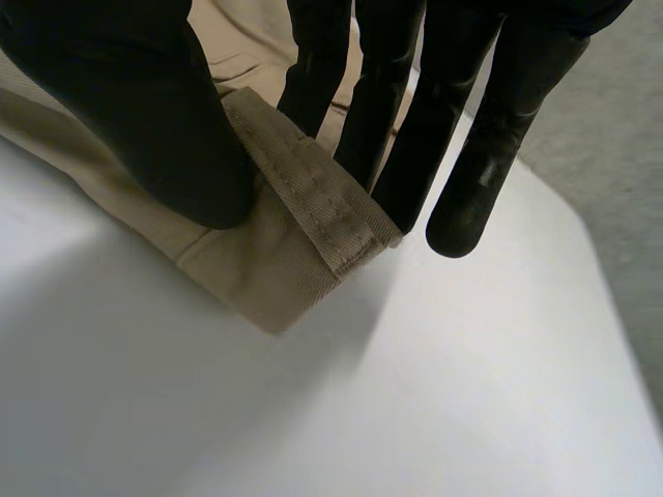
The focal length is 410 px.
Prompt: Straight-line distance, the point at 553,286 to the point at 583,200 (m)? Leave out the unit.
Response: 0.241

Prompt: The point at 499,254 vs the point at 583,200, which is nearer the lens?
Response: point at 499,254

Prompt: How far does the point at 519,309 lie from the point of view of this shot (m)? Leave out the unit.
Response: 0.380

